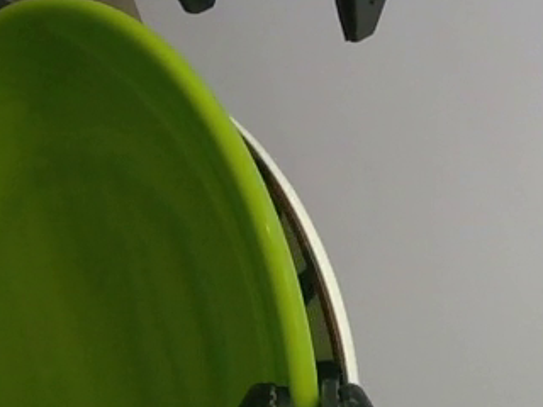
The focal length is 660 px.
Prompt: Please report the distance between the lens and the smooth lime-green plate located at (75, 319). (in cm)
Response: 15.8 cm

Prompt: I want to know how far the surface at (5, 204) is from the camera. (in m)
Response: 0.171 m

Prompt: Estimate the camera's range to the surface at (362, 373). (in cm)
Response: 61.3 cm

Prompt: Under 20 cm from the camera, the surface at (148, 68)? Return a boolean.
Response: true

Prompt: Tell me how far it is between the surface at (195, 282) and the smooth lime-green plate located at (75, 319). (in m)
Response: 0.041 m

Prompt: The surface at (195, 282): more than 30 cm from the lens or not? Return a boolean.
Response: false

